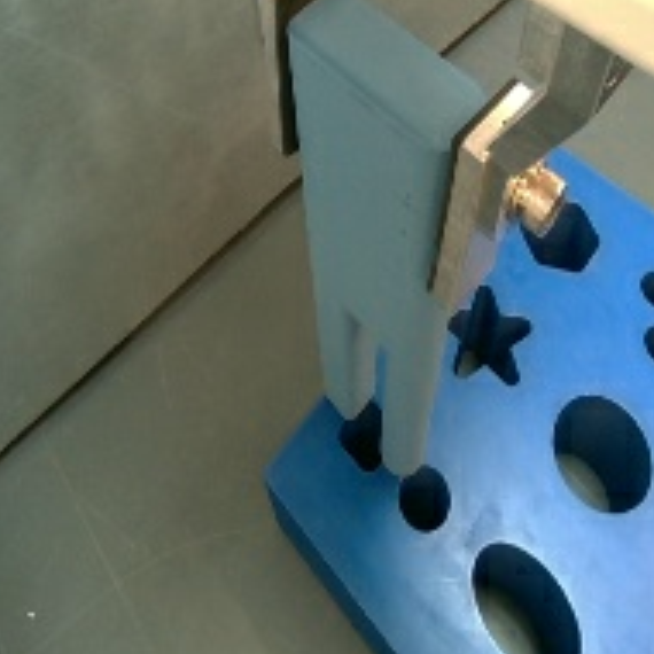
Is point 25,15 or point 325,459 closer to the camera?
point 325,459

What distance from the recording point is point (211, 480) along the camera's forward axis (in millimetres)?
299

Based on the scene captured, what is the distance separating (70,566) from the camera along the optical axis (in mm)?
284

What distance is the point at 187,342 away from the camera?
1.108 ft

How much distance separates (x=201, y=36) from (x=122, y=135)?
0.071 meters

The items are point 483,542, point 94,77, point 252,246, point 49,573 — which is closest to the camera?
point 483,542

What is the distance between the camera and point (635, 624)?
0.210 metres

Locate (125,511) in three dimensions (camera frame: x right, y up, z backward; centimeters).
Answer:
(-10.8, -7.4, -29.5)

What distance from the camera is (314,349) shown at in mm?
330

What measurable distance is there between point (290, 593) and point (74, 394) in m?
0.161

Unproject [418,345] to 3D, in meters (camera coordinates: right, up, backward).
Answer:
(0.027, -0.004, -0.158)

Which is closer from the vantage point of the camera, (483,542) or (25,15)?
(483,542)

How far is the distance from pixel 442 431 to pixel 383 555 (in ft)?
0.168

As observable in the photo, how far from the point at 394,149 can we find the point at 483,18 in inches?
15.87

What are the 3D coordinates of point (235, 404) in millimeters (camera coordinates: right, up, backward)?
(-53, -34, -318)

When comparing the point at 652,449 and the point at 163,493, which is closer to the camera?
the point at 652,449

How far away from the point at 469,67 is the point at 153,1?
24.9 cm

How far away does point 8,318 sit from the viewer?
30.5 cm

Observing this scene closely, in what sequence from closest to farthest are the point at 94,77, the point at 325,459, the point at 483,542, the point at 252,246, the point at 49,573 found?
the point at 483,542
the point at 325,459
the point at 49,573
the point at 94,77
the point at 252,246

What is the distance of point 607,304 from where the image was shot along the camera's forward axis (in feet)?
0.897

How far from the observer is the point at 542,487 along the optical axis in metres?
0.236

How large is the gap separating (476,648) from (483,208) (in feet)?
0.499

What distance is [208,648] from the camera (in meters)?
0.263
